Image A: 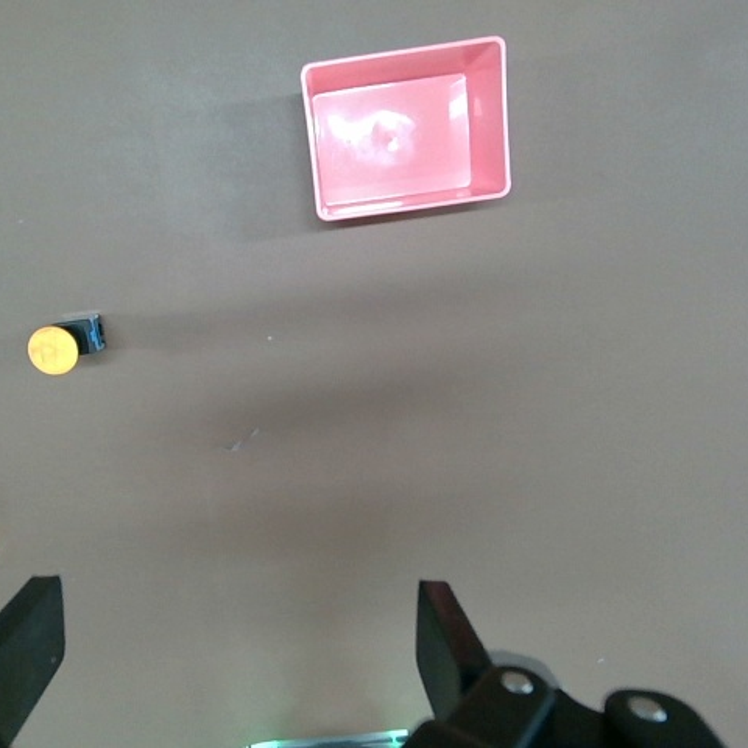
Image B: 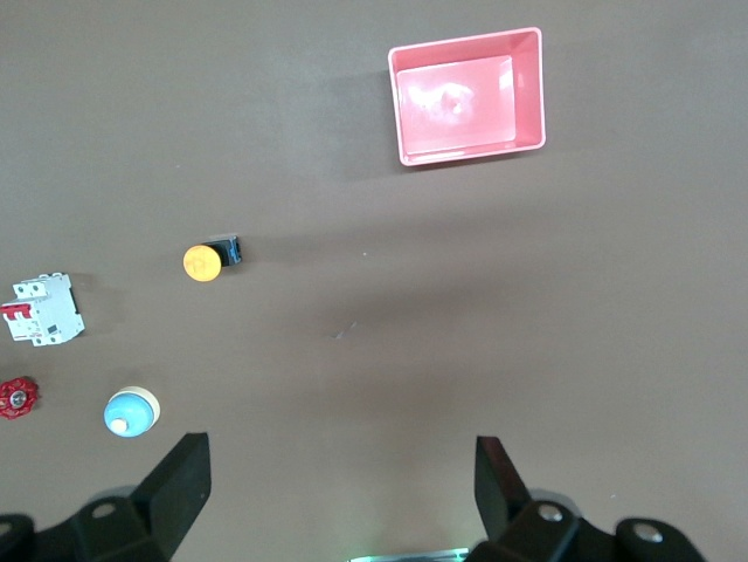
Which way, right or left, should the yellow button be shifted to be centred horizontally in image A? Right
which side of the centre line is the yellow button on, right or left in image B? Left
